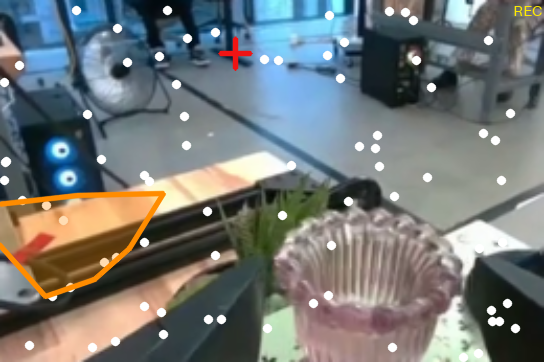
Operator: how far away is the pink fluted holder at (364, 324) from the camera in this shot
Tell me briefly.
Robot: 0.091m.
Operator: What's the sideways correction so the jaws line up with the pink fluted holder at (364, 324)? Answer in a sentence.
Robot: It's 0.005m to the left.
